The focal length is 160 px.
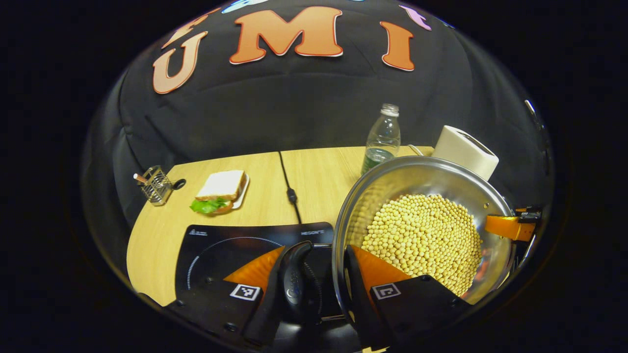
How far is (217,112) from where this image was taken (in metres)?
0.349

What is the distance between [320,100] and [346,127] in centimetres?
11.6

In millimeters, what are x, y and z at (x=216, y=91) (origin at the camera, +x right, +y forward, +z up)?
(-265, 299, 268)

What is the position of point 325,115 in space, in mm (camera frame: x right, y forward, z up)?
(30, 394, 193)

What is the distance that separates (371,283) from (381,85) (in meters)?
0.471

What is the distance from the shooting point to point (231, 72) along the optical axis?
26.8 centimetres

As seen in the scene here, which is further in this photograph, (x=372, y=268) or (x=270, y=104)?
(x=270, y=104)

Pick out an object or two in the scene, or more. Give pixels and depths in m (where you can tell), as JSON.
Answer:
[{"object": "wire holder", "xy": [156, 184]}, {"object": "plate", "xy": [245, 187]}, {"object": "black side handle", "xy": [294, 282], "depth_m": 0.086}, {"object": "steel pot", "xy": [387, 191]}, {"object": "water bottle", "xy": [382, 139]}, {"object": "black induction cooktop", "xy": [221, 242]}]

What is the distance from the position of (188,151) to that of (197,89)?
0.862 ft

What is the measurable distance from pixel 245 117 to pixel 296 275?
432 millimetres

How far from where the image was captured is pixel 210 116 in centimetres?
35.4

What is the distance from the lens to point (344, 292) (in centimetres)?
7.7

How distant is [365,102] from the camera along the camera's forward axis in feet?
1.203

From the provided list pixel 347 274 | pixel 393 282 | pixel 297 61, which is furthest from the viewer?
pixel 297 61

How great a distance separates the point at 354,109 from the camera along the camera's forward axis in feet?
1.255

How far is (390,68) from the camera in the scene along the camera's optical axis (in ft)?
0.940

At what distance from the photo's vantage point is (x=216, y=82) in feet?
0.916

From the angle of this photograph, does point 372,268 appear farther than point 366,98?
No
